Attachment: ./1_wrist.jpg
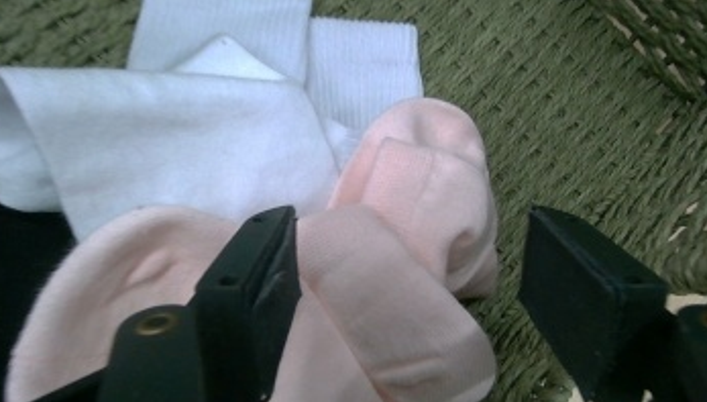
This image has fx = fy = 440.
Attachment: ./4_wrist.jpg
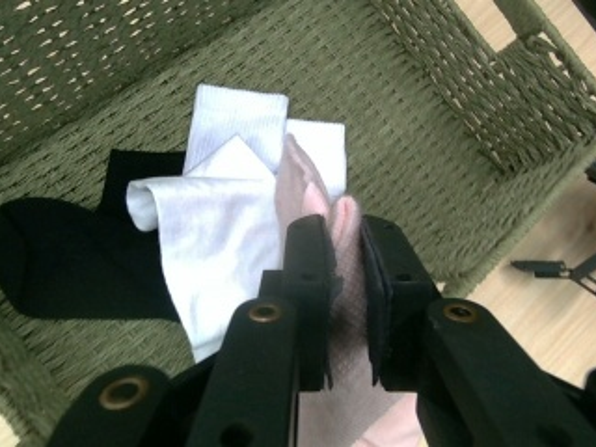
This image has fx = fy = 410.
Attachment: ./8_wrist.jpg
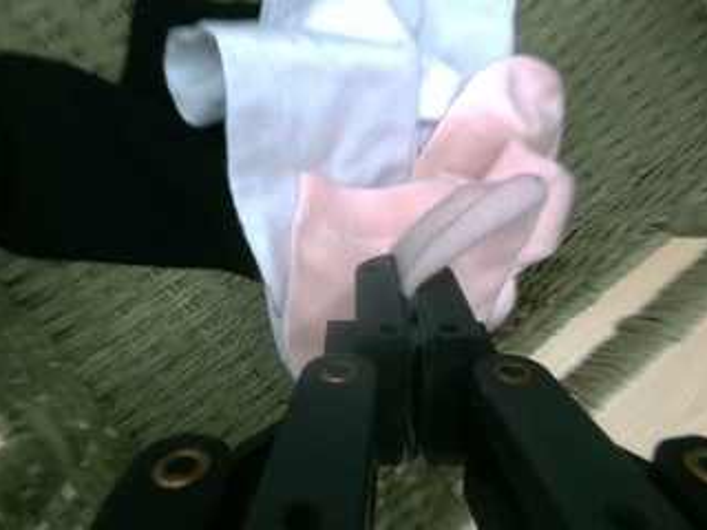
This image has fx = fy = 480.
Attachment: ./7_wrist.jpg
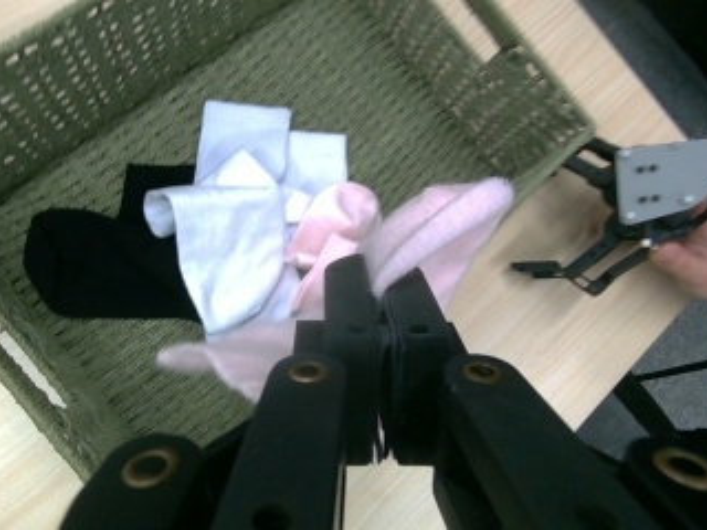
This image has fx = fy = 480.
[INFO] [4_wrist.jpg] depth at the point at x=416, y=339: 3.1in
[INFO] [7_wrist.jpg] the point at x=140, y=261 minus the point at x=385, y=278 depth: 8.7in
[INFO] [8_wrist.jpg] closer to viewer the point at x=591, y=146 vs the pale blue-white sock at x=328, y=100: the pale blue-white sock at x=328, y=100
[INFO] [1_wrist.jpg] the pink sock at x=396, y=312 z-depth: 4.4in
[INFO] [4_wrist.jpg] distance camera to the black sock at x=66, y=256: 10.3in
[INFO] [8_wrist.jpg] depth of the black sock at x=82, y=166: 7.5in
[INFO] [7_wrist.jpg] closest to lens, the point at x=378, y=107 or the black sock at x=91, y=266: the black sock at x=91, y=266
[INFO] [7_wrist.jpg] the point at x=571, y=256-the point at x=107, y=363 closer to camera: the point at x=107, y=363
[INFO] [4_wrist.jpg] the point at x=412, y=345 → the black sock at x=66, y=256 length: 9.9in
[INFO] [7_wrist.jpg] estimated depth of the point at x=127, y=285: 13.3in
